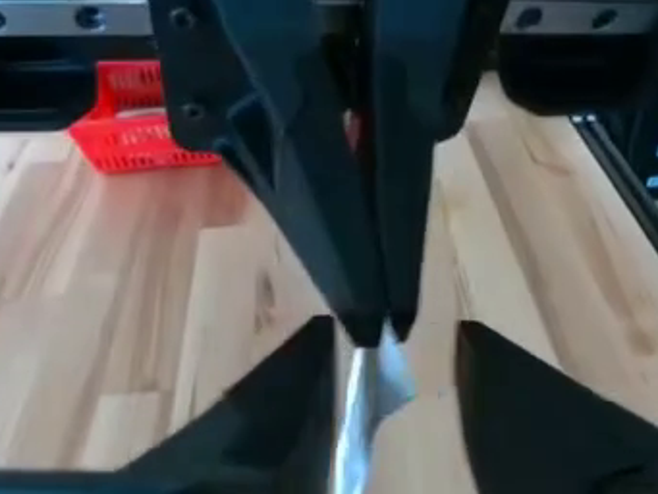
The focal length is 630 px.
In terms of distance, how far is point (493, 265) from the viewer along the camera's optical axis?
0.420m

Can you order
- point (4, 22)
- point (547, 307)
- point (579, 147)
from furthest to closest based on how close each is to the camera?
point (579, 147) > point (547, 307) > point (4, 22)

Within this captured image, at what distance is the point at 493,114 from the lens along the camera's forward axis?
1.858 ft

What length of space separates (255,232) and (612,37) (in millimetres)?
327

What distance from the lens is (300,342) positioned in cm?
9.4

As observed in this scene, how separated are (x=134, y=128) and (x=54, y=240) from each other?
10.7cm

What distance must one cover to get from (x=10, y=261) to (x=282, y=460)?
1.516 feet

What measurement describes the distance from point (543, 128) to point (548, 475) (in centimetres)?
51.7

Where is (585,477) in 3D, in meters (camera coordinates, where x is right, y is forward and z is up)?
(0.026, 0.062, -0.023)

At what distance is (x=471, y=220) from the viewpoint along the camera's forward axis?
0.457 m

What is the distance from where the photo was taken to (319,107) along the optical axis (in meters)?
0.111

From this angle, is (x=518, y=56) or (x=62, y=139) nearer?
(x=518, y=56)

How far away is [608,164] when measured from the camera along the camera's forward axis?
49.6 centimetres

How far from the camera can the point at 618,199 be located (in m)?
0.461

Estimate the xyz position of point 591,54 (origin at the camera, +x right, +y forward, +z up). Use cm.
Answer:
(7.6, 17.7, 5.5)

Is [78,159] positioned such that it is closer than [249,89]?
No

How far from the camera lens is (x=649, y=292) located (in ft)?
1.280
